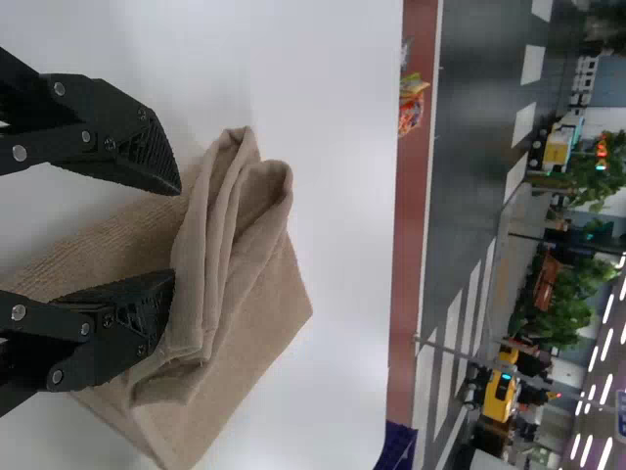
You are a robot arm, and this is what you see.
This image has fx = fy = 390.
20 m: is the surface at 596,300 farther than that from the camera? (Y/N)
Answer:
N.
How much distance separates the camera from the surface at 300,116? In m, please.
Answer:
0.38
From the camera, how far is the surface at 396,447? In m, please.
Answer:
2.07
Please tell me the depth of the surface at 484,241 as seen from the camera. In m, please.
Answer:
5.55
